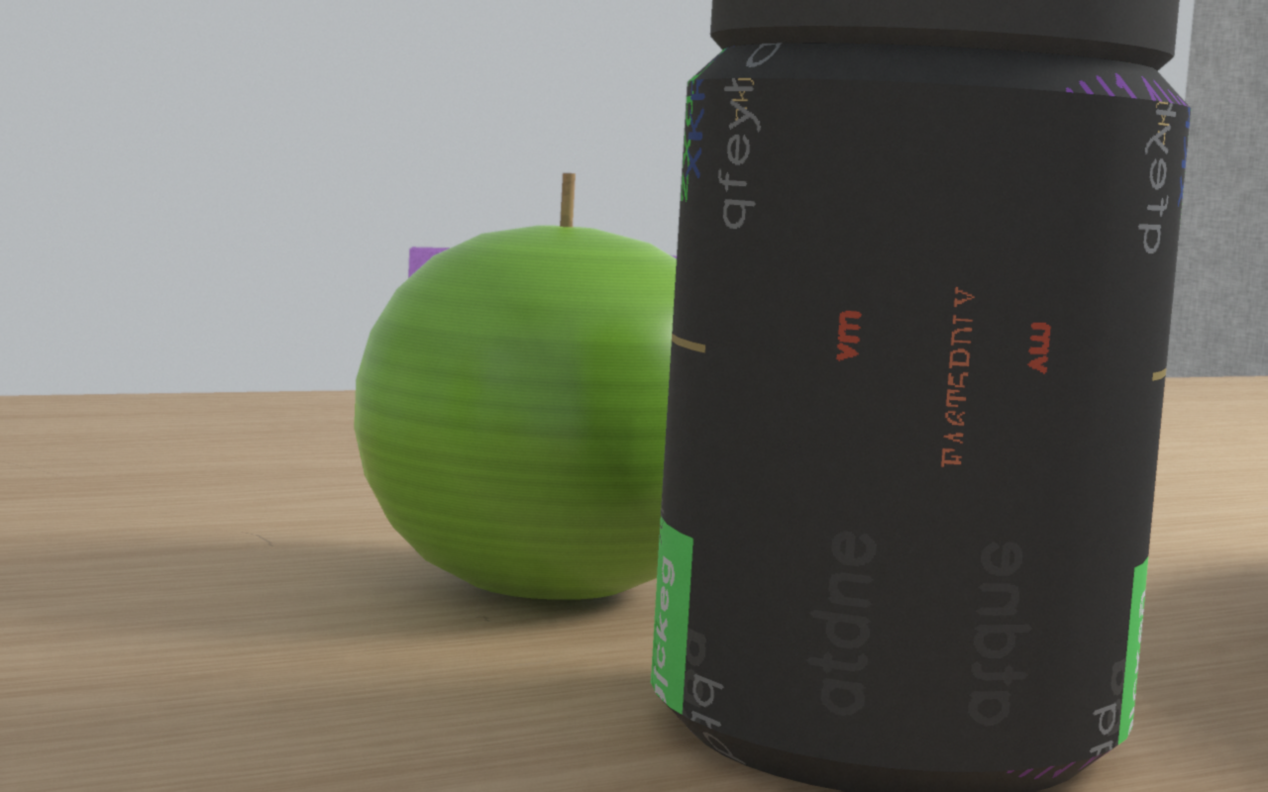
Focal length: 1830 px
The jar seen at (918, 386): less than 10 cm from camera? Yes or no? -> No
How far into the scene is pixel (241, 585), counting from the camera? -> It's about 34.5 cm away.
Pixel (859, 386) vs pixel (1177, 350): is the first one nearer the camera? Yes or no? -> Yes
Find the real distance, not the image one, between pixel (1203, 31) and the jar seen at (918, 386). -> I get 207.8 cm.
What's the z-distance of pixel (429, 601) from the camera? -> I'd estimate 34.2 cm.
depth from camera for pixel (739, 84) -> That's 24.5 cm.
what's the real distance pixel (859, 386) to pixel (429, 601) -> That's roughly 13.1 cm.
